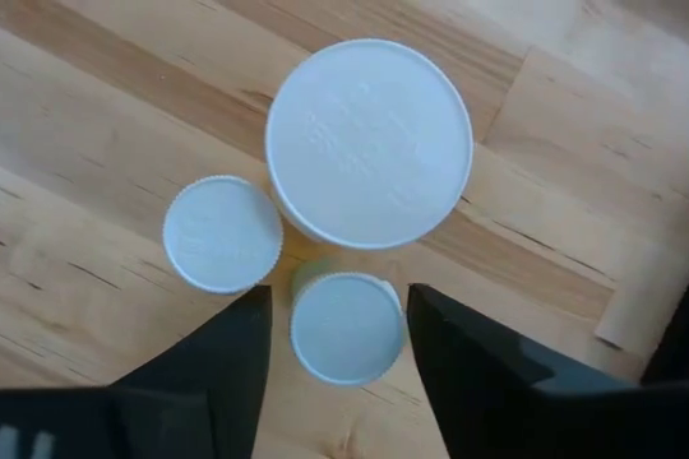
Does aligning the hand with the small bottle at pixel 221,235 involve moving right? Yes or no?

no

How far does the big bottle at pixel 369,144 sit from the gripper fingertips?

42 mm

